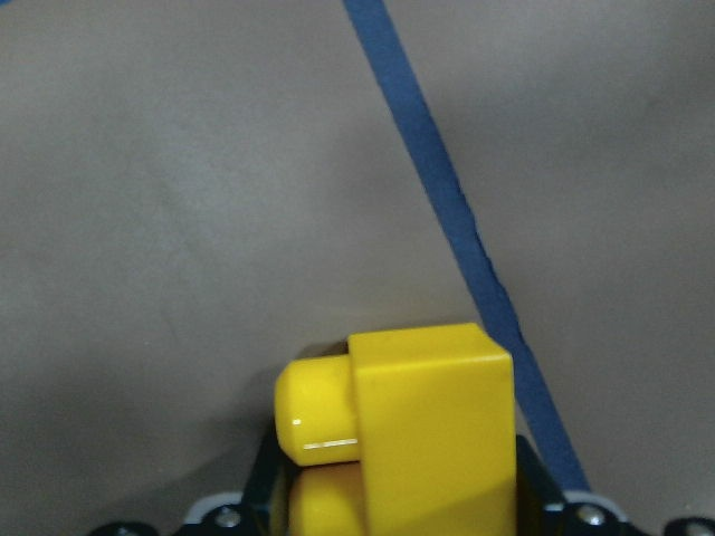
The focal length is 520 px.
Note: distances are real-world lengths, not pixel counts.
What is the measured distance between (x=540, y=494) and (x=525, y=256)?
0.212 ft

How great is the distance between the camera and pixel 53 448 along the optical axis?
147mm

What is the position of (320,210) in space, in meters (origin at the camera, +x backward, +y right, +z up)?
(-0.144, -0.011, 0.017)

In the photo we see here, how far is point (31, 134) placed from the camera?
134 millimetres

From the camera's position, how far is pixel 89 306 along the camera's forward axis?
14.2 cm

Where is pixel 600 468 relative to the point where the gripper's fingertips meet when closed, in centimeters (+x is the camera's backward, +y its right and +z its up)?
(-0.5, 6.4, -0.6)

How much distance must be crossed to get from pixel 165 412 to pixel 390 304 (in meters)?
0.072

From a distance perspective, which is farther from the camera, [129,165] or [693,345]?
[693,345]

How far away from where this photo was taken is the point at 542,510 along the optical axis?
0.392ft

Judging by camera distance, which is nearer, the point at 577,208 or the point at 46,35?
the point at 46,35

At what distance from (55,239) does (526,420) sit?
146 millimetres

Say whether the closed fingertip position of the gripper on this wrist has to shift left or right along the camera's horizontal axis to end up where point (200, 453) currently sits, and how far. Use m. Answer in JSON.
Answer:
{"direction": "left", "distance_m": 0.059}

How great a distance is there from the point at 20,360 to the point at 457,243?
0.126 meters

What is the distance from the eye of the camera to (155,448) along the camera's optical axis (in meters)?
0.150

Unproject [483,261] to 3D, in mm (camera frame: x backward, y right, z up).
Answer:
(-151, 36, 2)

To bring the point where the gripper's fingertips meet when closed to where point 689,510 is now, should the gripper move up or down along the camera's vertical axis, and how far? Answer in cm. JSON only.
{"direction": "down", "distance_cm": 2.2}

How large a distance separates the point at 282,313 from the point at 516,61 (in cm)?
9.6

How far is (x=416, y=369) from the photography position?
12.0cm

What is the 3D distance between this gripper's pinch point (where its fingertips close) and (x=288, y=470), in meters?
0.037

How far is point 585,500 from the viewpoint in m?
0.114

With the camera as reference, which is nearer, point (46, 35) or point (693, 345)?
point (46, 35)

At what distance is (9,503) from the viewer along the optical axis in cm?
14.9

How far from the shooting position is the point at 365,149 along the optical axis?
0.143 m

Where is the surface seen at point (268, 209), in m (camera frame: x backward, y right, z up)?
(-0.143, -0.025, 0.017)
